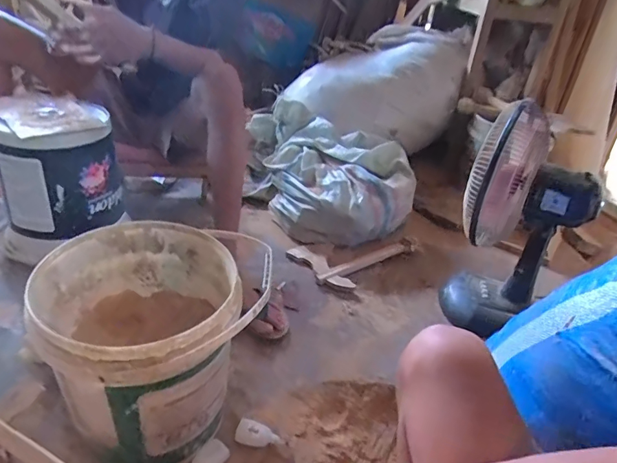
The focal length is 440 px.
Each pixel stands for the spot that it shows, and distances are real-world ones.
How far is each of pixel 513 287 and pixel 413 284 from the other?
269 millimetres

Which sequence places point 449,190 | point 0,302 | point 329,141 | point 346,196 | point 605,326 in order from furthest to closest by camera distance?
point 449,190 → point 329,141 → point 346,196 → point 0,302 → point 605,326

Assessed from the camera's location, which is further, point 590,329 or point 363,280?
point 363,280

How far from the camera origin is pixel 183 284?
842 mm

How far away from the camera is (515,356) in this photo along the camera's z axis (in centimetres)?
69.6

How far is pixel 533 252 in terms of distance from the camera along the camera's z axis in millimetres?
1036

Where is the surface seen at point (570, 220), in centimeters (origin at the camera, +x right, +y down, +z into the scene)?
(56.3, -2.3, 93.9)

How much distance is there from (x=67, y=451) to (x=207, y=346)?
16.06 inches

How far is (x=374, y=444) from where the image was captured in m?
0.871

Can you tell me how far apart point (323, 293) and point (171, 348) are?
0.638 metres

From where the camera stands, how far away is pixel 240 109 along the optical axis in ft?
3.405

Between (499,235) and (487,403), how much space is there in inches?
28.29

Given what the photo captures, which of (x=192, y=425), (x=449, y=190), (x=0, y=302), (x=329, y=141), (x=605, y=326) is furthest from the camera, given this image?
(x=449, y=190)

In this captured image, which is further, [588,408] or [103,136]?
[103,136]

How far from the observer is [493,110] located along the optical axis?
1508 mm

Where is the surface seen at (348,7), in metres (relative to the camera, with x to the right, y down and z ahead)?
(0.167, -0.927, 1.804)

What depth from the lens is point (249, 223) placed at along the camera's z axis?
1389mm

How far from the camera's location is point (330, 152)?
1.459m

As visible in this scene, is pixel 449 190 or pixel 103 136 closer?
pixel 103 136

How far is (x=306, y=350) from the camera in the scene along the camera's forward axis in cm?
102.2

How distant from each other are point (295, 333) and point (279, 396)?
6.68 inches

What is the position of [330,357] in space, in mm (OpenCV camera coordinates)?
(51, 297, 1025)

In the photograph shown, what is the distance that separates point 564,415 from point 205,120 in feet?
2.884
